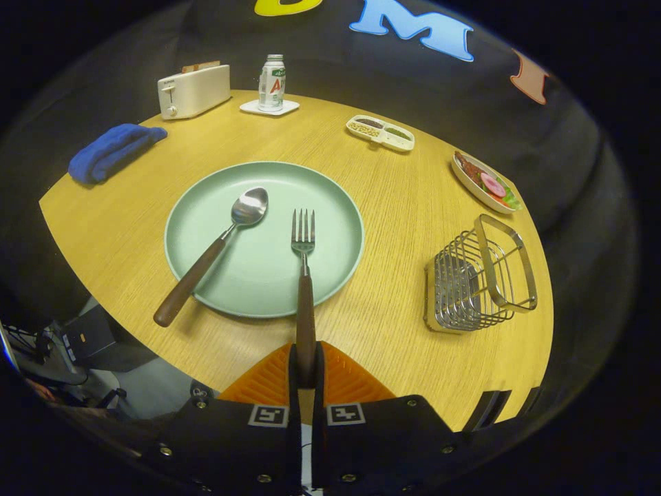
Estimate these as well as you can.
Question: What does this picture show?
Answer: A wide-angle view from a gripper shows a wooden table set with a plate, a spoon, a fork, a toaster, a blue cloth, a wire basket and some small dishes.

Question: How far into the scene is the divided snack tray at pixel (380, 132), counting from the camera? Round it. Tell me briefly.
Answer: It's 17 inches away.

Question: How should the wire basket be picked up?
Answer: Grip it by its metal handle and lift it straight up so it stays level.

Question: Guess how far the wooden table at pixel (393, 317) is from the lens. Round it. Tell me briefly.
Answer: 9 inches from the camera.

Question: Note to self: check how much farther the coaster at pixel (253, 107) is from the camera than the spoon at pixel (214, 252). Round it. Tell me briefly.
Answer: It's 10 inches farther away.

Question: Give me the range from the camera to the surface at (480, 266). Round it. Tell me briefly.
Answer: It's 11 inches away.

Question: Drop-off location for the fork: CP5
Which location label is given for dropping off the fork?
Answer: CP5

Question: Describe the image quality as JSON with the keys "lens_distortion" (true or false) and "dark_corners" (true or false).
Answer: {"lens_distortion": true, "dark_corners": true}

